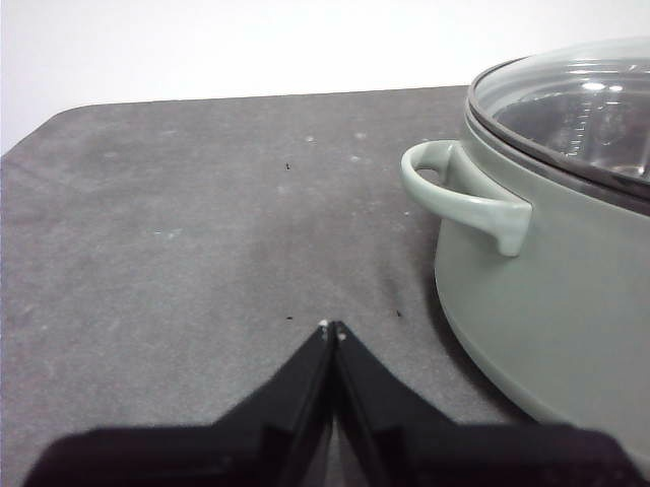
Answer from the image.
**The point at (498, 336) nearer to the lens than the point at (31, 105)?**
Yes

**The point at (562, 66) — depth?**
Approx. 293 mm

**From the camera's viewpoint, is the point at (421, 25) closer in than the point at (595, 250)?**
No

**Find the real distance, not the image one, between the point at (595, 250) and the point at (421, 25).**
Approx. 639 mm

**I'd like the distance from the camera to the point at (176, 52).**
Approx. 693 mm

**How far away does the point at (297, 310) sit from the point where this was shot?**
Approx. 314 mm

**Give the 3D distance separating the point at (562, 66) and the point at (498, 336).**
Approx. 185 mm

